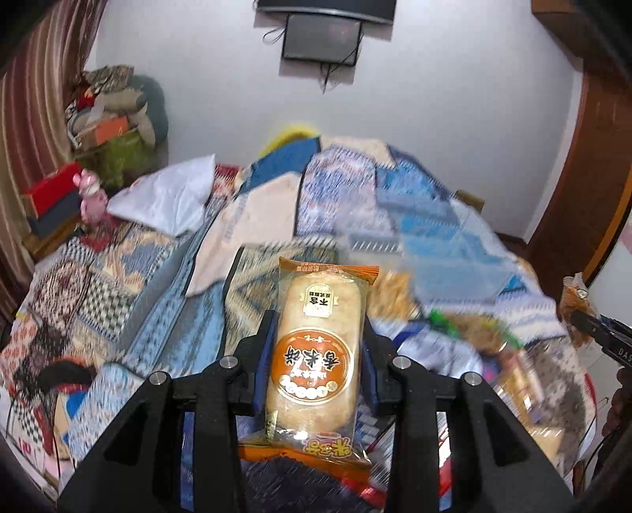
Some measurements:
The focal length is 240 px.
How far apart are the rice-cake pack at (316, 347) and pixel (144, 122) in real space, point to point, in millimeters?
1594
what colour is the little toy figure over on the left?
the little toy figure is pink.
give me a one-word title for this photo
snacktime
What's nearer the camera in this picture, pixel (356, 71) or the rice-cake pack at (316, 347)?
rice-cake pack at (316, 347)
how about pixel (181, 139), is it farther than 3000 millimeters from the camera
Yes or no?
no
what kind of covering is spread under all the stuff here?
it's a patchwork-style fabric cover with lots of different patterns, many of them blue.
